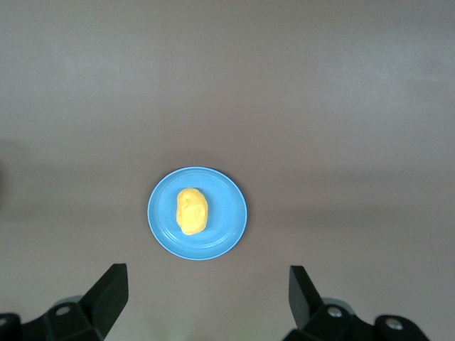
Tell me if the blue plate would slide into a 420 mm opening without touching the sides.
Yep
